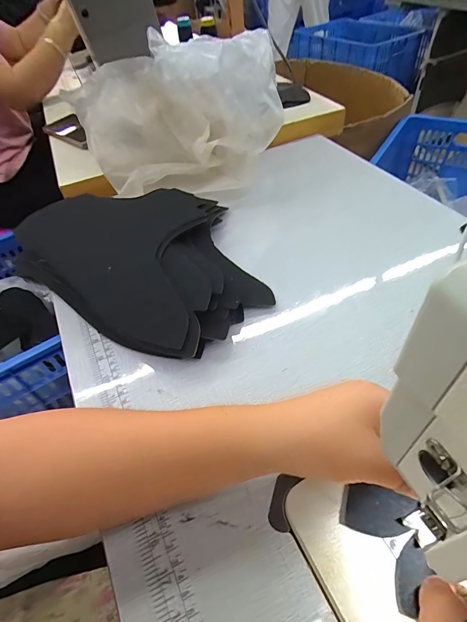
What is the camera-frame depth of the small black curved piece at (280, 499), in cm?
26.7
